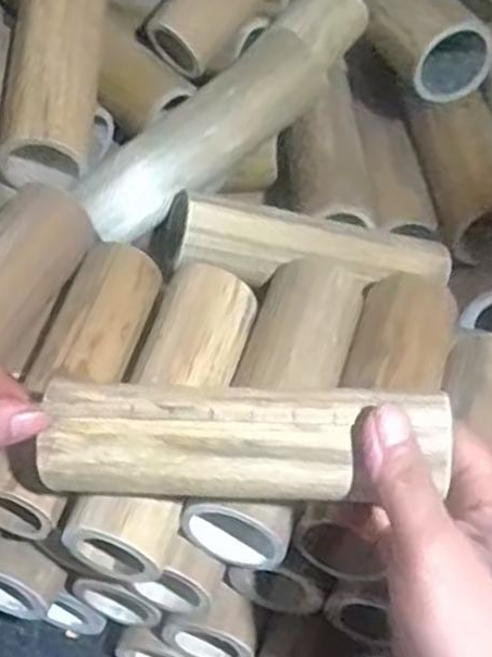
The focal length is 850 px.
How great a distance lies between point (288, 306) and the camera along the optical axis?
1.645 feet

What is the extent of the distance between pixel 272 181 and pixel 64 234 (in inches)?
8.24

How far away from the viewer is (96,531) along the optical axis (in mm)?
395

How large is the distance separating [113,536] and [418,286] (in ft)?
0.77

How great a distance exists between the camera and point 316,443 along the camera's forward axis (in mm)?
359

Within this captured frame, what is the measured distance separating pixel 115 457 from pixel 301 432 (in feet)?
0.27

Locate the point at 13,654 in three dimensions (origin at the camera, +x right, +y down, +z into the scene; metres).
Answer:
(-0.152, 0.213, 0.529)

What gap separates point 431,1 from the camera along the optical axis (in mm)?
636

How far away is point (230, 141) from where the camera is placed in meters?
0.56

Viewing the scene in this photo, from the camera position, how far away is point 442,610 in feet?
1.02

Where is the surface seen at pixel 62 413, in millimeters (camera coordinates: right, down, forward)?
(-80, 37, 366)

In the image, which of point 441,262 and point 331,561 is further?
point 441,262

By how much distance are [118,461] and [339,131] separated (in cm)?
34.2

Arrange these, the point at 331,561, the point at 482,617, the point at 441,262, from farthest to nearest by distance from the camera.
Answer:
the point at 441,262 → the point at 331,561 → the point at 482,617

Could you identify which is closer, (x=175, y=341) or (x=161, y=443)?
(x=161, y=443)

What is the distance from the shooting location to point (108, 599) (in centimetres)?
50.6

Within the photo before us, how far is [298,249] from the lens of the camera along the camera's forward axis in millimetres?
533

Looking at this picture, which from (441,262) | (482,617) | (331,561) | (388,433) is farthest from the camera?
(441,262)

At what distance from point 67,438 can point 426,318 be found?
0.23 m

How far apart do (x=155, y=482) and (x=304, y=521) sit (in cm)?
9.2

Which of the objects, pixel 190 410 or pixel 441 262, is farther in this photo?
pixel 441 262

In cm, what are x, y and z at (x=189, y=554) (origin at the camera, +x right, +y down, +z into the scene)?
(-2.9, 11.9, 43.9)

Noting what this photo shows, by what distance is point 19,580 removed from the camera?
477 millimetres
